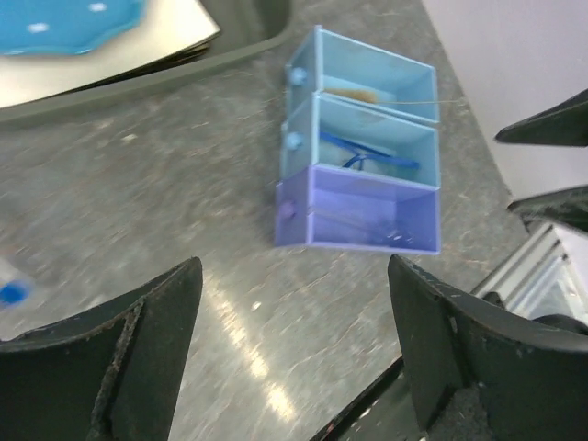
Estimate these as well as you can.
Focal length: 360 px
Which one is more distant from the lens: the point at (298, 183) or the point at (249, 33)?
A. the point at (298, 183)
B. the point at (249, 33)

B. the point at (249, 33)

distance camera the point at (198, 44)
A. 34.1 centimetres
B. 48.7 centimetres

A. 34.1 centimetres

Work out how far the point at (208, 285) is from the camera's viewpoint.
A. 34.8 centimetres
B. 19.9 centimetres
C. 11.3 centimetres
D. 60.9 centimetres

A. 34.8 centimetres

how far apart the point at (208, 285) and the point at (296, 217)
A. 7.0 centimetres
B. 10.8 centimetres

B. 10.8 centimetres

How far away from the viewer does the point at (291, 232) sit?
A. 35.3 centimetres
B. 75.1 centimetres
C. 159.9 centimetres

A. 35.3 centimetres

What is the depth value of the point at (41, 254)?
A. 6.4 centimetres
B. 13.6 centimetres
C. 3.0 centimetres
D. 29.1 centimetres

D. 29.1 centimetres

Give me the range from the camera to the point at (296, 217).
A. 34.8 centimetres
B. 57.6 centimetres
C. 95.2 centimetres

A. 34.8 centimetres

